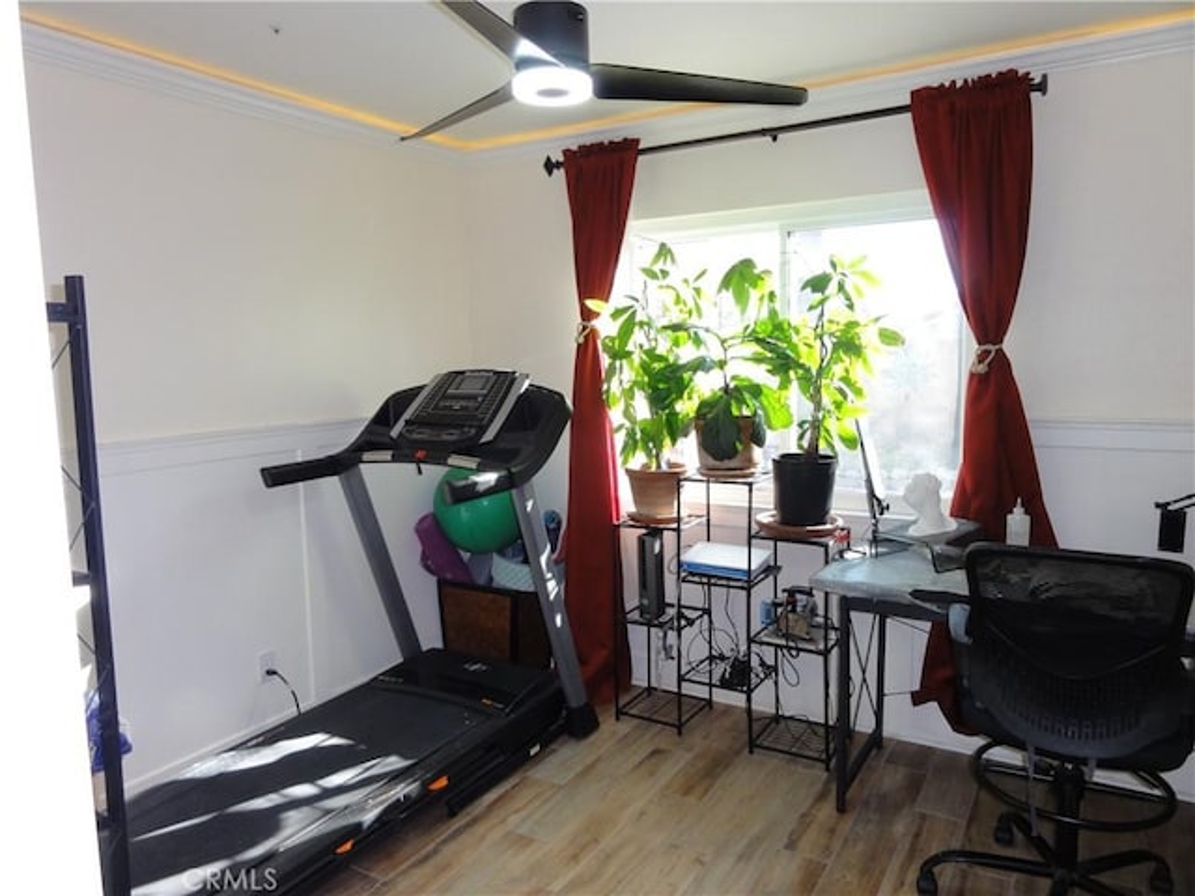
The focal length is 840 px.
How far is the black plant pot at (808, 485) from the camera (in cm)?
305.3
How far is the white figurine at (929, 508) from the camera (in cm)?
279.3
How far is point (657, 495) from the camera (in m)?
3.430
